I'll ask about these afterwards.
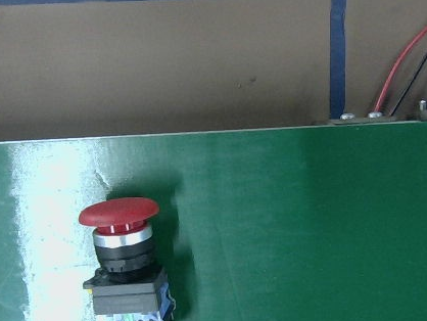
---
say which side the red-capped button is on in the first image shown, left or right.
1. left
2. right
1
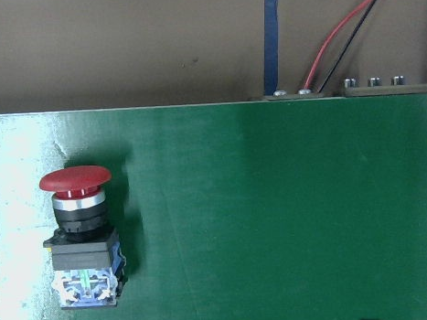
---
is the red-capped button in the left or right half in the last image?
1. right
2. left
2
